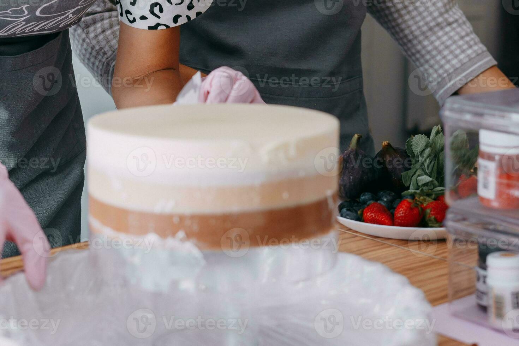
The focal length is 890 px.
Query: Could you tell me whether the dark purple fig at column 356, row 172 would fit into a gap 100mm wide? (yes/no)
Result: yes
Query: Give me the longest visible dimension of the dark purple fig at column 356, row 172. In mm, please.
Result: Approximately 71mm.
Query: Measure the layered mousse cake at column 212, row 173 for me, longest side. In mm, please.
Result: Around 159mm, longest side.
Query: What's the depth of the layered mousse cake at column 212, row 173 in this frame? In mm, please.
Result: About 557mm.
